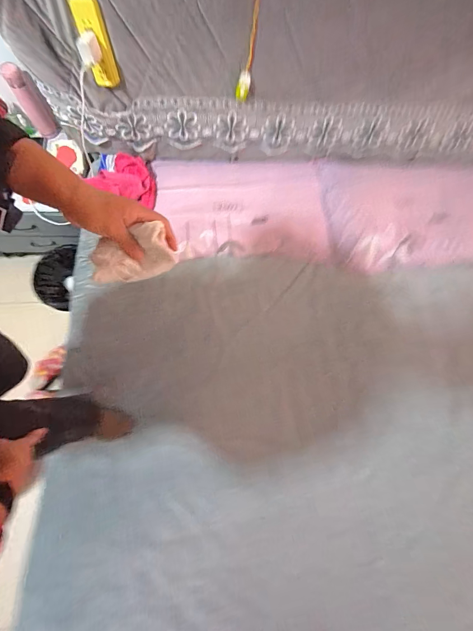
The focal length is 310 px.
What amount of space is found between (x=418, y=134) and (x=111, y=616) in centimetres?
168.0

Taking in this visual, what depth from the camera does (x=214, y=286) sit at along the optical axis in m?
1.078

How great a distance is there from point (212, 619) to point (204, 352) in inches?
25.84

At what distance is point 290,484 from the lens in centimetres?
91.7

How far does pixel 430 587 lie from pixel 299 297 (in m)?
0.847

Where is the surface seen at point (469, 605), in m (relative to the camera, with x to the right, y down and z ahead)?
(0.597, 0.735, 0.884)

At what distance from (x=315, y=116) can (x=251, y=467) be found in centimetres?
113.1

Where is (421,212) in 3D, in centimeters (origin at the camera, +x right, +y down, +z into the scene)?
(66.9, -37.9, 110.1)

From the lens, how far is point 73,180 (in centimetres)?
31.3

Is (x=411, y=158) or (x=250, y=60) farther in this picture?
(x=411, y=158)

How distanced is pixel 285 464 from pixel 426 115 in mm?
1205

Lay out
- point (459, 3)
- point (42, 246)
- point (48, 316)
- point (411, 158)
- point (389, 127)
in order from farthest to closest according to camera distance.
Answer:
point (48, 316) > point (42, 246) > point (411, 158) > point (389, 127) > point (459, 3)

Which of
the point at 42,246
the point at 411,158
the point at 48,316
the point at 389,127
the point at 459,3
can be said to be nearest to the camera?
the point at 459,3

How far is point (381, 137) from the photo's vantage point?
1.067m

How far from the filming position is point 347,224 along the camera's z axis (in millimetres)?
1105

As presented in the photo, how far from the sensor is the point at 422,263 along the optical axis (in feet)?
3.607

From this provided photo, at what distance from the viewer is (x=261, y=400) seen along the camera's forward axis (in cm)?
100.9

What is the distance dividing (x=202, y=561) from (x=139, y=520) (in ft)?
0.639

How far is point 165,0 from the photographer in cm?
70.4

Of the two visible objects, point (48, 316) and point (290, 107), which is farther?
point (48, 316)

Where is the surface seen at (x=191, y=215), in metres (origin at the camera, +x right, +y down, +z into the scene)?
(-0.169, -0.376, 1.122)

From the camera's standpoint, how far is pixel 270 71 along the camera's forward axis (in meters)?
0.878

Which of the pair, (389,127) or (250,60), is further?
(389,127)
